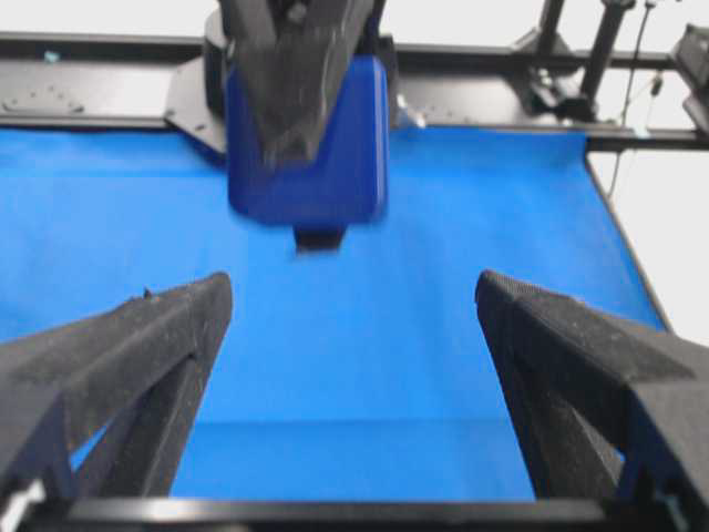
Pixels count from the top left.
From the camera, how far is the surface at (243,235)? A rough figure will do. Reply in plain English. Looks like 60 cm.
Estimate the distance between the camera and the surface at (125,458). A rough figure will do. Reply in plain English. Looks like 13 cm.
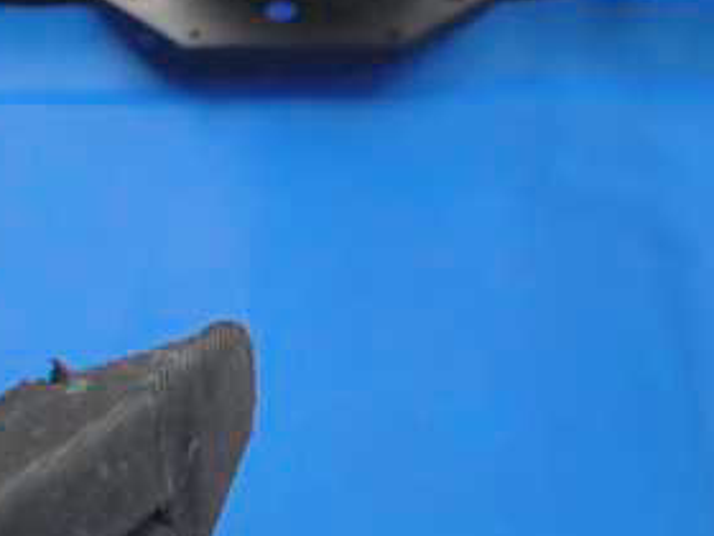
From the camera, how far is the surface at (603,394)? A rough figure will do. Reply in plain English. Looks like 55 cm.
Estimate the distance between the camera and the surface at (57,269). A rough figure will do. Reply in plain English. Looks like 59 cm.
